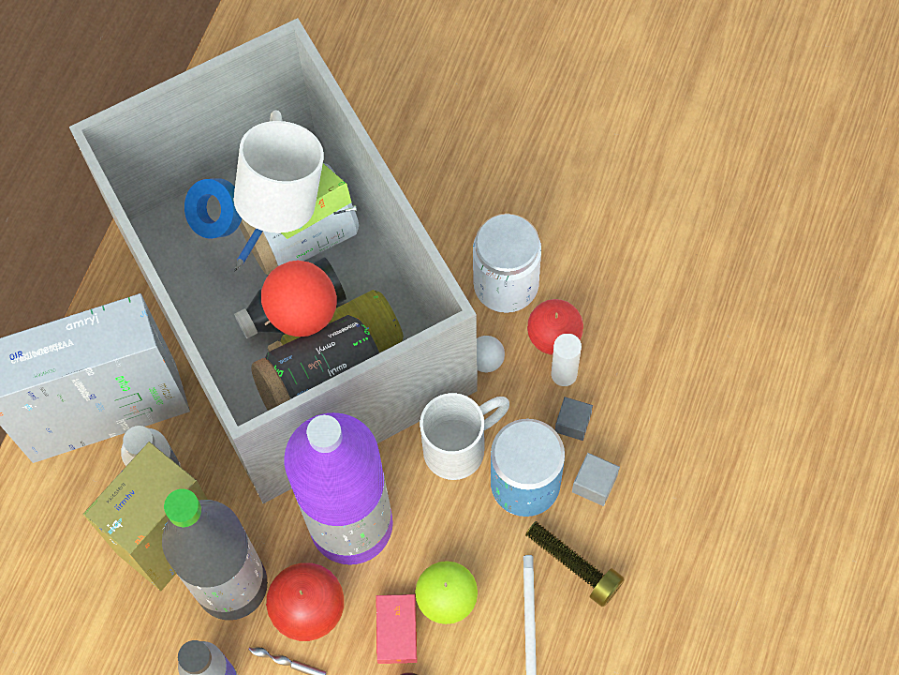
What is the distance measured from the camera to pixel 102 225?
9.460 ft

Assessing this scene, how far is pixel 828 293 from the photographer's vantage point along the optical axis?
181.9 cm

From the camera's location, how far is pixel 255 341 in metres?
1.809

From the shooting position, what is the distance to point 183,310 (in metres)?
1.825

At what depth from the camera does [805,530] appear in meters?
1.721

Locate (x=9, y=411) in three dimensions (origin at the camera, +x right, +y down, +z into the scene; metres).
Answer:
(-0.434, 0.073, 1.623)

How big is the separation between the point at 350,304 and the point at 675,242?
376 millimetres

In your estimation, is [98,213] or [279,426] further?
[98,213]

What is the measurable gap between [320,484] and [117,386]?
28.9cm

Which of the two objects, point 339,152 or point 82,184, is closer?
point 339,152

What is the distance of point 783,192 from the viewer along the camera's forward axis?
1865mm

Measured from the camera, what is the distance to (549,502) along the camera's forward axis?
1711 millimetres

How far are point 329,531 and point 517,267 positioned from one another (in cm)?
34.2

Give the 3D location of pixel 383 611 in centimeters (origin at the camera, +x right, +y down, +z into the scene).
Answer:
(-6.7, 27.9, 167.7)

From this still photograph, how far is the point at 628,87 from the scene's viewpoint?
1.919 meters

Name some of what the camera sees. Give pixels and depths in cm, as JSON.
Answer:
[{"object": "bottle", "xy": [213, 556], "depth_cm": 150.9}, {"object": "bolt", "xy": [578, 565], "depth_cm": 168.7}]

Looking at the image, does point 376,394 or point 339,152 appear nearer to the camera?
point 376,394

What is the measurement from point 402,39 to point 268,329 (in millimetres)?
407
